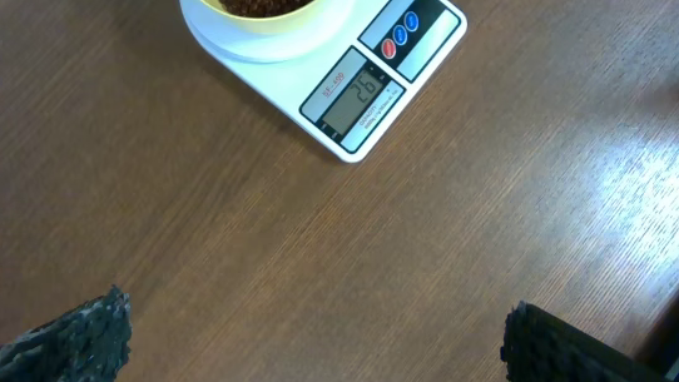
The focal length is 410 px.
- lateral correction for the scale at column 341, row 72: right
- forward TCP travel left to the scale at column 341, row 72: 0.250 metres
